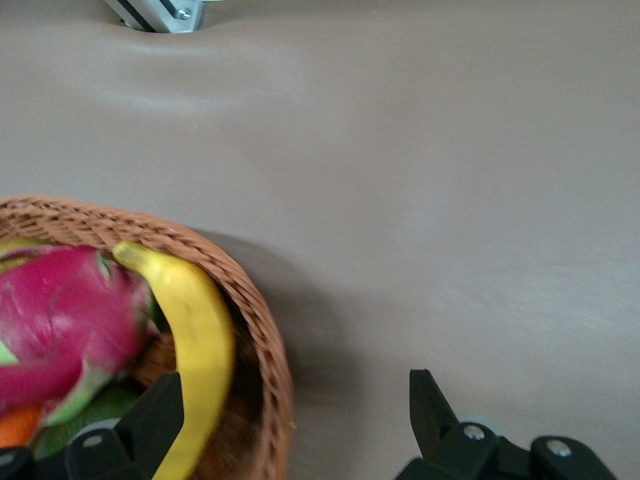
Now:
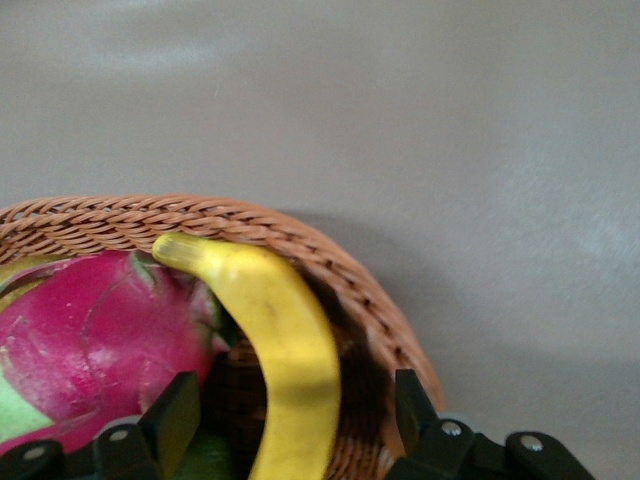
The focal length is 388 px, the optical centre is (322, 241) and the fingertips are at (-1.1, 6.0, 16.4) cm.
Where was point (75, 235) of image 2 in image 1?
[59, 227]
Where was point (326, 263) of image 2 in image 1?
[233, 283]
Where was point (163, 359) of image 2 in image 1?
[106, 332]
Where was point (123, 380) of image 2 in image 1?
[74, 342]
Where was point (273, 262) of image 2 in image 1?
[198, 276]
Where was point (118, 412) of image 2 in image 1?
[66, 363]
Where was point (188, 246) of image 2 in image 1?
[139, 254]
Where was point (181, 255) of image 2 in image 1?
[133, 259]
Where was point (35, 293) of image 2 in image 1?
[21, 268]
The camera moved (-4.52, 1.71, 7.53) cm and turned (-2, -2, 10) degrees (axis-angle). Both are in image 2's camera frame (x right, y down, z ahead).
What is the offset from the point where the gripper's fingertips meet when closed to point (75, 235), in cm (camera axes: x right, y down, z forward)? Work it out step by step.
In image 1: (59, 227)
Lens distortion: small
With the camera's turn undone = (59, 227) rotated by (2, 2, -10) degrees = (79, 258)
Parallax in y = 258 - 235 = 23 px
Pixels from centre = 258 - 241 = 17 px
Depth = (focal length * move down - pixels from centre * move ahead) / parallax = (388 * 1.71 - 17 * 7.53) / 23 = (663.48 - 128.01) / 23 = 535.47 / 23 = 23.3 cm
Right of the camera ≈ -15.0 cm
Down from the camera ≈ -0.4 cm
From the fingertips = (right, down, depth) - fingertips = (-15.0, -0.4, 23.3) - (-1.1, 6.0, 16.4) = (-13.9, -6.4, 6.9) cm
Is that point where the fingertips would close? no
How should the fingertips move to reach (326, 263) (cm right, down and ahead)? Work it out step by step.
In image 1: (233, 283)
Lens distortion: small
With the camera's turn undone = (233, 283) rotated by (2, 2, -10) degrees = (255, 283)
Parallax in x = 255 - 326 = -71 px
Pixels from centre = 255 - 322 = -67 px
Depth = (focal length * move right - pixels from centre * move ahead) / parallax = (388 * (-4.52) - (-67) * 7.53) / (-71) = (-1753.76 - (-504.51)) / (-71) = -1249.25 / (-71) = 17.6 cm
Right of the camera = (x - centre x) * depth / focal length = (326 - 322) * 17.6 / 388 = 0.2 cm
Down from the camera = (y - centre y) * depth / focal length = (263 - 241) * 17.6 / 388 = 1.0 cm
From the fingertips = (right, down, depth) - fingertips = (0.2, 1.0, 17.6) - (-1.1, 6.0, 16.4) = (1.3, -5.0, 1.2) cm
Is that point where the fingertips would close? no
